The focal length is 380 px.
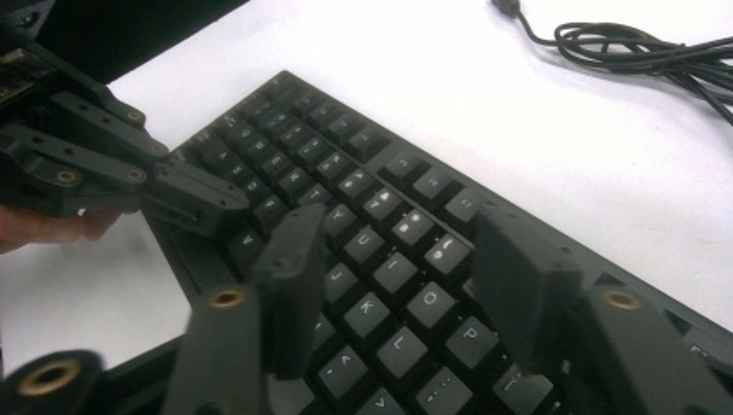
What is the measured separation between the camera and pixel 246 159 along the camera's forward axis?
0.214m

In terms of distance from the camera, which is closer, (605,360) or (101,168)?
(605,360)

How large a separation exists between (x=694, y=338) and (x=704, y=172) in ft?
0.303

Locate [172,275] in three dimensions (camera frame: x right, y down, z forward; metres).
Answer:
(-0.103, 0.036, 0.199)

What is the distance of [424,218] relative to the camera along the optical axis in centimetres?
15.6

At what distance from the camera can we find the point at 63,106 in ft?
0.523

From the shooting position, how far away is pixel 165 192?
0.166 m

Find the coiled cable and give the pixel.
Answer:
(638,44)

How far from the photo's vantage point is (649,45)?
0.200 metres

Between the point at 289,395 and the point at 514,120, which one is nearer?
the point at 289,395

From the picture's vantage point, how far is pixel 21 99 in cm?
14.9

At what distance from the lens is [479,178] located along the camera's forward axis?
18.9cm

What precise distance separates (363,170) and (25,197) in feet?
0.440

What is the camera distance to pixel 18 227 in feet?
0.481

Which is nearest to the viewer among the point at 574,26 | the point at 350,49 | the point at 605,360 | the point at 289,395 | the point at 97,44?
the point at 605,360

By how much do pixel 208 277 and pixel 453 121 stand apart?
0.155 m

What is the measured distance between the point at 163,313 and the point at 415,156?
14.6 centimetres

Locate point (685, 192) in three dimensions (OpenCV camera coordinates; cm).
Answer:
(13.6, -0.6, 15.9)
